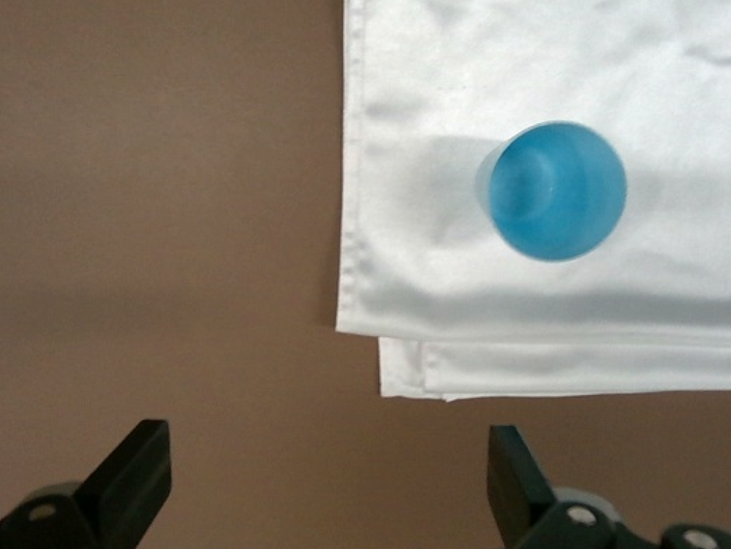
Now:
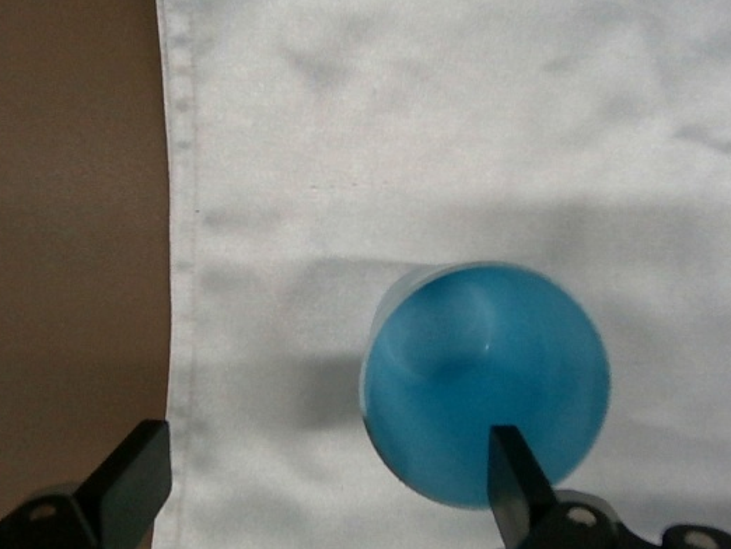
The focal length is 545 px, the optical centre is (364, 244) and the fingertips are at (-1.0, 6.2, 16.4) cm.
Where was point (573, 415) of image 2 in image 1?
[604, 214]
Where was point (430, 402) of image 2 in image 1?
[513, 226]
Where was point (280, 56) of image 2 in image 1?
[419, 1]
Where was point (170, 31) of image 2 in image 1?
out of view
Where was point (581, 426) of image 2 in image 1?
[609, 218]
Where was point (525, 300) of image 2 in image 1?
[576, 151]
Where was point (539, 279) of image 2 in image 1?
[586, 132]
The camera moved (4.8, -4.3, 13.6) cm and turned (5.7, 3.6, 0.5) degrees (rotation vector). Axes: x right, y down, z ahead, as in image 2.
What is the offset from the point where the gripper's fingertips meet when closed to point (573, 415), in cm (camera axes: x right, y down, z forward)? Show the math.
Same point in image 1: (604, 214)
Lens distortion: small
Corrected for the turn = (604, 214) rotated by (-5.7, -3.6, -0.5) degrees = (564, 266)
Disparity in y = 266 - 415 = -149 px
Pixels from centre = 266 - 244 = 22 px
Depth = (focal length × move down - pixels from centre × move ahead) / disparity = (545 × (-4.3) - 22 × 13.6) / (-149) = (-2343.5 - 299.2) / (-149) = -2642.7 / (-149) = 17.7 cm
Right of the camera = (x - centre x) × depth / focal length = (573 - 364) × 17.7 / 545 = 6.8 cm
Down from the camera = (y - centre y) × depth / focal length = (415 - 244) × 17.7 / 545 = 5.6 cm
Offset = (right, down, depth) - fingertips = (6.8, 5.6, 17.7) - (-1.0, 6.2, 16.4) = (7.8, -0.6, 1.3) cm
Between the fingers? no
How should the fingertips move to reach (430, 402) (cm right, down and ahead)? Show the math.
Same point in image 1: (513, 226)
Lens distortion: small
Corrected for the turn = (513, 226) rotated by (-5.7, -3.6, -0.5) degrees = (477, 279)
Disparity in y = 279 - 402 = -123 px
Pixels from centre = 279 - 244 = 35 px
Depth = (focal length × move down - pixels from centre × move ahead) / disparity = (545 × (-4.3) - 35 × 13.6) / (-123) = (-2343.5 - 476) / (-123) = -2819.5 / (-123) = 22.9 cm
Right of the camera = (x - centre x) × depth / focal length = (430 - 364) × 22.9 / 545 = 2.8 cm
Down from the camera = (y - centre y) × depth / focal length = (402 - 244) × 22.9 / 545 = 6.6 cm
Offset = (right, down, depth) - fingertips = (2.8, 6.6, 22.9) - (-1.0, 6.2, 16.4) = (3.8, 0.4, 6.5) cm
Between the fingers? no
